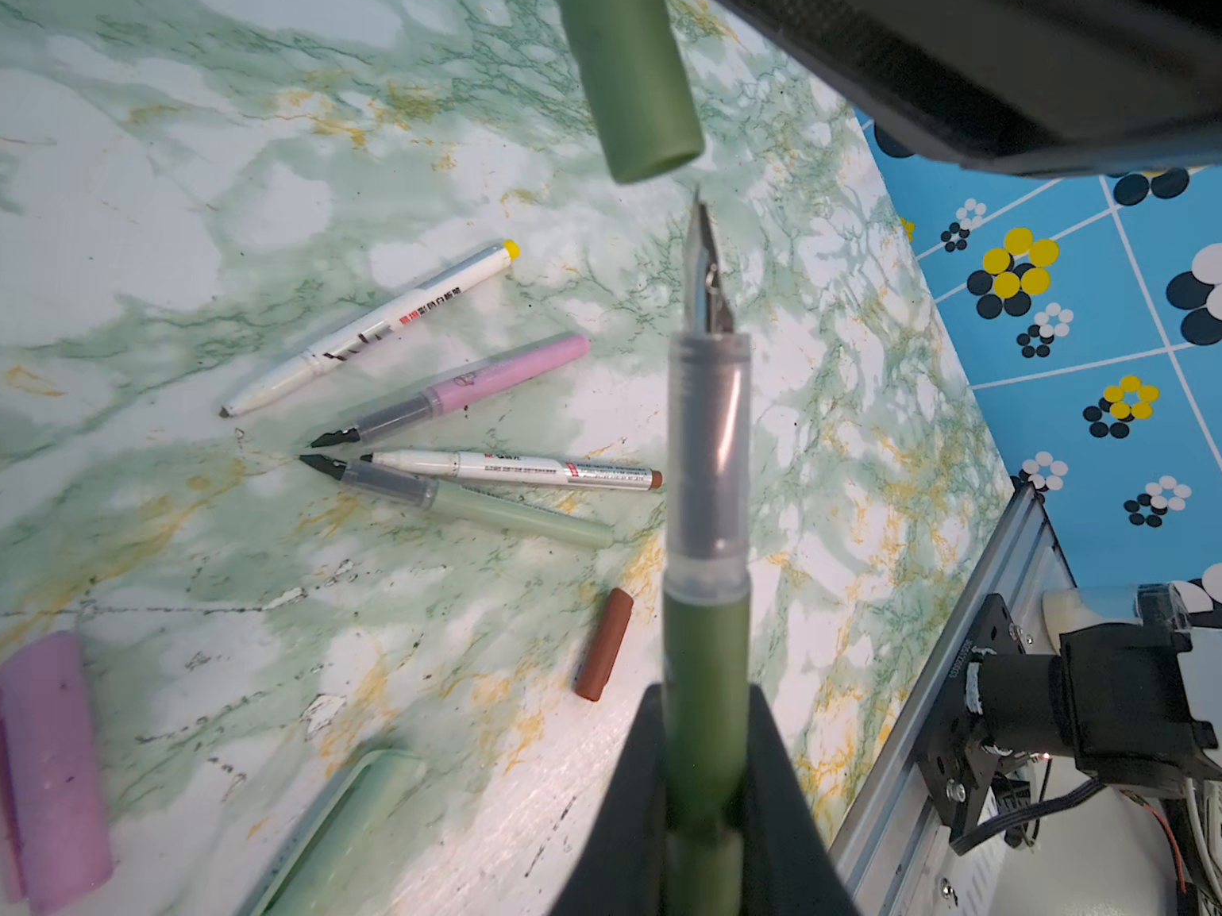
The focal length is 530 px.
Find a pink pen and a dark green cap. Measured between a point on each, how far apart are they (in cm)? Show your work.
Pink pen: at (473, 382), depth ≈ 21.9 cm
Dark green cap: at (630, 71), depth ≈ 6.2 cm
Difference in the image plane ≈ 8.6 cm
Depth difference = 21.9 - 6.2 = 15.7 cm
Total distance = sqrt(difference in the image plane^2 + depth difference^2) = sqrt(8.6^2 + 15.7^2) = 17.9 cm
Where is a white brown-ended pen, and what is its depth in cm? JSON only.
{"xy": [524, 468], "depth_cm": 22.7}
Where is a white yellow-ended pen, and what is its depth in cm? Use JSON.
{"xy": [375, 328], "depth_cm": 20.3}
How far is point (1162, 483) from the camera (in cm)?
56.8
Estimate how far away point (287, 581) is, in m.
0.17
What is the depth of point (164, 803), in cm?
14.2
